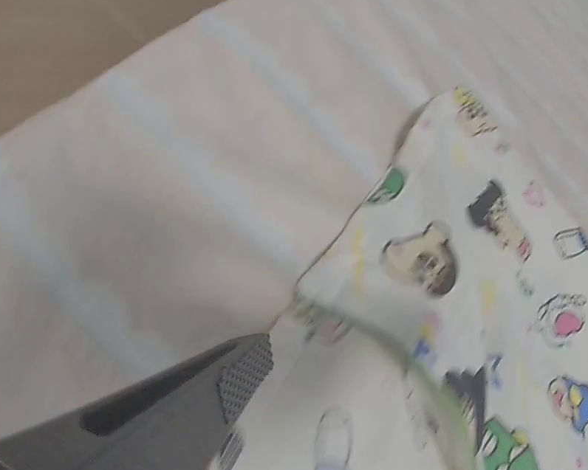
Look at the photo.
Which object, the spot at (545, 265) or the spot at (236, 293), has more distance to the camera? Use a full sentence.
Answer:
Of the spot at (545, 265) and the spot at (236, 293), the one sitting further away is the spot at (545, 265).
What's the depth of the spot at (524, 398) in this frame? In metres, please. Use a full sentence.
Answer:
From where the picture was taken, the spot at (524, 398) is about 0.193 m away.
For this image, determine the depth of the spot at (546, 35). In metres, please. Use a full sentence.
Answer:
In camera coordinates, the spot at (546, 35) has a depth of 0.391 m.
If I'm looking through this camera, how far away is the spot at (519, 334)? In metres, please. Use a full sentence.
Answer:
The camera sees the spot at (519, 334) at a depth of 0.215 m.
What's the range from the camera to the spot at (342, 159)? In metres, please. Use a full sentence.
Answer:
From where the picture was taken, the spot at (342, 159) is about 0.226 m away.
Can you tell how far the spot at (406, 217) is from the camera? In metres, please. Use a full sentence.
Answer:
In camera coordinates, the spot at (406, 217) has a depth of 0.223 m.
How far does the spot at (545, 265) sit from the spot at (342, 159)? In metres, please. Use a full sentence.
Answer:
Measured point to point, the spot at (342, 159) and the spot at (545, 265) are 0.169 m apart.
